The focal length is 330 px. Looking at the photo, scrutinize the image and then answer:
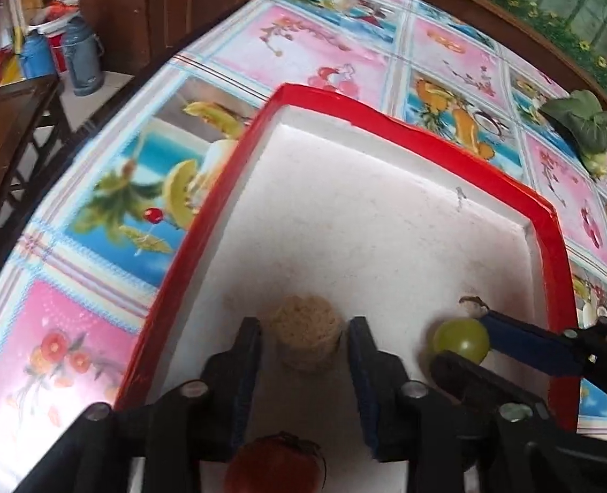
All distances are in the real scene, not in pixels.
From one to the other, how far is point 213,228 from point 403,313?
0.305ft

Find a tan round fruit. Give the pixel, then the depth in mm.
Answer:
(306,338), 108 mm

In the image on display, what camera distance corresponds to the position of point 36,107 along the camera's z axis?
454mm

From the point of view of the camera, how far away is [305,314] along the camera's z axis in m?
0.11

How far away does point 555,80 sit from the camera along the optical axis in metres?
0.85

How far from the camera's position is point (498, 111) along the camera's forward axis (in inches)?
10.84

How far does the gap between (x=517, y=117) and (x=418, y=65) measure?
0.429ft

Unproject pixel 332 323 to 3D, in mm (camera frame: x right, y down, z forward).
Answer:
(10, 27, 113)

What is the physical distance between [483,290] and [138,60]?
1.47 meters

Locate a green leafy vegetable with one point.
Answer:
(586,125)

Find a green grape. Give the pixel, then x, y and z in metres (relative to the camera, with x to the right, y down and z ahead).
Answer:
[461, 338], at (0.066, 0.038, 0.122)

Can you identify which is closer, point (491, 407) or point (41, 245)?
point (491, 407)

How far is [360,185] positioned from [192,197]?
89mm

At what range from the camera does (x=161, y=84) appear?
0.17 meters

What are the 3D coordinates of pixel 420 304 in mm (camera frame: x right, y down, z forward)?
(57, 28, 150)

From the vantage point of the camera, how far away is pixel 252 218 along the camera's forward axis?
0.15 meters

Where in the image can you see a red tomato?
(273, 481)

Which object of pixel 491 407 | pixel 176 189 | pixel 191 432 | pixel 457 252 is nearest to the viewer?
pixel 191 432

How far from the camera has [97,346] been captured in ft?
0.35

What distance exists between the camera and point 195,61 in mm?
182

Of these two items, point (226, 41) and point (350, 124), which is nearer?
point (350, 124)
